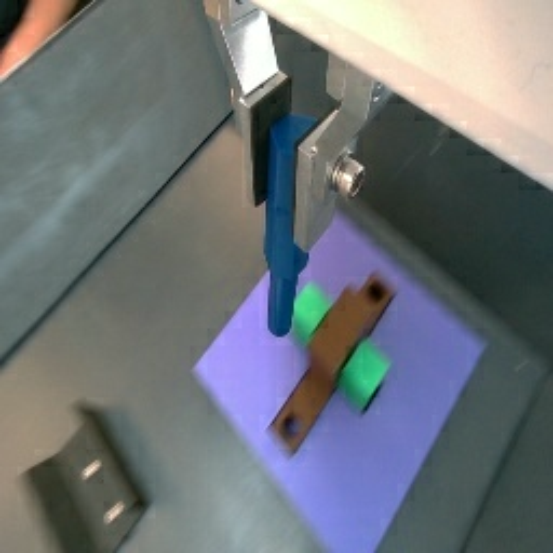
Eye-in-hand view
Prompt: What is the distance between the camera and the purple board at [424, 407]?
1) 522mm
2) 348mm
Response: 2

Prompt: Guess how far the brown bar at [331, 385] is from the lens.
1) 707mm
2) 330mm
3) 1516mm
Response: 2

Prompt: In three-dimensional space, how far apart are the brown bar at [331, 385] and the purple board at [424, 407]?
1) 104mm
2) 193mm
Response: 1

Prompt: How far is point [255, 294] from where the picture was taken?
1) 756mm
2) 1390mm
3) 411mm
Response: 3

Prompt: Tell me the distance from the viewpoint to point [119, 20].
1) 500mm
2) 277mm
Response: 1

